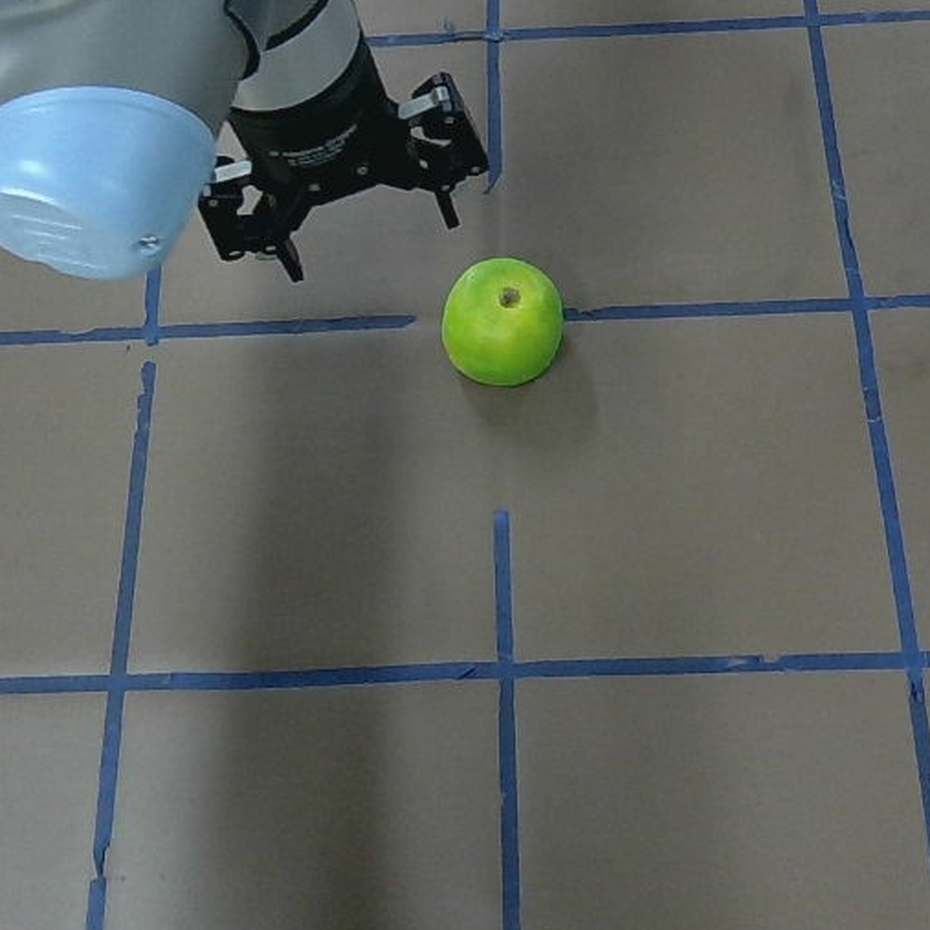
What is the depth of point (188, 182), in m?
0.435
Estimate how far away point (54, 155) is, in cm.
40.4
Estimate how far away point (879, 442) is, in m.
0.832
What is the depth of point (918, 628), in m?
0.782
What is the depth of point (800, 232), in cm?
90.1
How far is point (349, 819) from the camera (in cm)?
75.5
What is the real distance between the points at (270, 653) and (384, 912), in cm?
16.5
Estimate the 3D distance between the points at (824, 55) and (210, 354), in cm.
50.0
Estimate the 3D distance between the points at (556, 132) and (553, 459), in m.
0.255
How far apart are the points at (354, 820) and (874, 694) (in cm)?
31.8
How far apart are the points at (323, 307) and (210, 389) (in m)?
0.097
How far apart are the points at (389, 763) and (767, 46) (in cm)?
57.9
